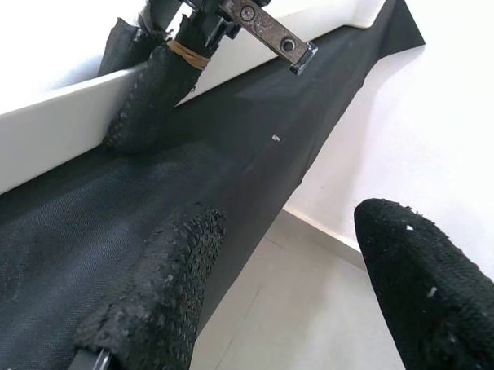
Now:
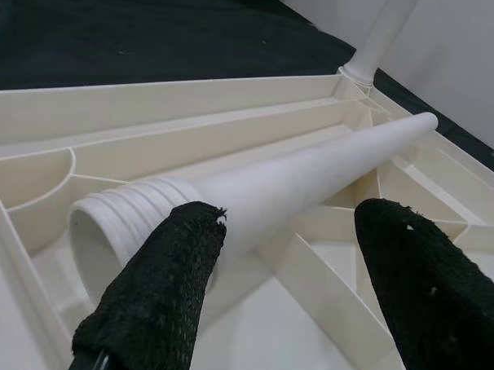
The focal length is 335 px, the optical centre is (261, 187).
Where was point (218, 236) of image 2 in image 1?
on the gripper
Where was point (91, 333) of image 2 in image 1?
on the gripper
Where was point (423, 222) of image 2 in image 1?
on the gripper
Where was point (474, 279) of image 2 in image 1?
on the gripper
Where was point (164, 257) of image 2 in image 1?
on the gripper
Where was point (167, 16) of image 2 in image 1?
out of view
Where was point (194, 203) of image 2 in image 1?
on the gripper
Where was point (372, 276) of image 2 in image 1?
on the gripper
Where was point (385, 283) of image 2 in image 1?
on the gripper
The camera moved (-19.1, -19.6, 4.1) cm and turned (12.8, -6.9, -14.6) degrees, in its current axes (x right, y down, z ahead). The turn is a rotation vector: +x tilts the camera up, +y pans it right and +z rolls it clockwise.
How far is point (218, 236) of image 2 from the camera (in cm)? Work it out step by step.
Same point in image 1: it moves with the camera, so can't triangulate
Depth by eye ≈ 9.5 cm
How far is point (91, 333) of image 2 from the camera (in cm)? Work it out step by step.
Same point in image 1: it moves with the camera, so can't triangulate
Depth by eye ≈ 5.4 cm
